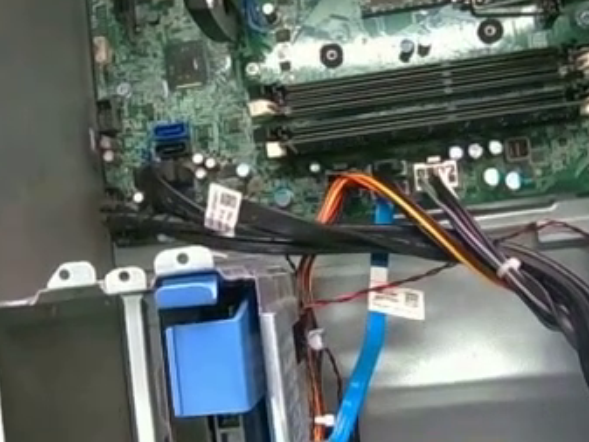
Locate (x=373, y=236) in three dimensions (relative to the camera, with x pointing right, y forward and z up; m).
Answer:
(0.031, 0.276, -0.006)

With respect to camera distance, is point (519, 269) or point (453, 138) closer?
point (519, 269)

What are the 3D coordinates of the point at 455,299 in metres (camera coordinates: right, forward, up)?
(0.080, 0.344, -0.039)

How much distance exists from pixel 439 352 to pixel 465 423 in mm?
37

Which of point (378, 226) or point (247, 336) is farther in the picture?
point (378, 226)

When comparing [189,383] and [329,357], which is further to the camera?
[329,357]

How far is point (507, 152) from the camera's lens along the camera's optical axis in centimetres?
31.9

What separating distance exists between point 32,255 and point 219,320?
0.283ft

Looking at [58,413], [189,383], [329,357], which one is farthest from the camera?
[329,357]

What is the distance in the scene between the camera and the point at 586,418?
33.1 centimetres

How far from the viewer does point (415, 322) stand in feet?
1.137

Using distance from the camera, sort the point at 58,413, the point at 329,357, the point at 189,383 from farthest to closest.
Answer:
1. the point at 329,357
2. the point at 58,413
3. the point at 189,383

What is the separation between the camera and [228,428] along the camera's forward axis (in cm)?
19.9

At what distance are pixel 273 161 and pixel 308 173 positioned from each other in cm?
1.8

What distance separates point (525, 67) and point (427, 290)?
0.116 metres

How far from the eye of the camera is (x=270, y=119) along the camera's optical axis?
1.098ft

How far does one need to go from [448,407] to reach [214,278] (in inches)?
7.45

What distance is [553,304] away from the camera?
0.262m

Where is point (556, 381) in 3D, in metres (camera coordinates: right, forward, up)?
(0.127, 0.335, -0.078)

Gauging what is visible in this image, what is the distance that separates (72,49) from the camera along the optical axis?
0.326 m

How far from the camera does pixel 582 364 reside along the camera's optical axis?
233mm

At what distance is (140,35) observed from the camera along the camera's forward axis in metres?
0.353

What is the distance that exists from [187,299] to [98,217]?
0.153 m
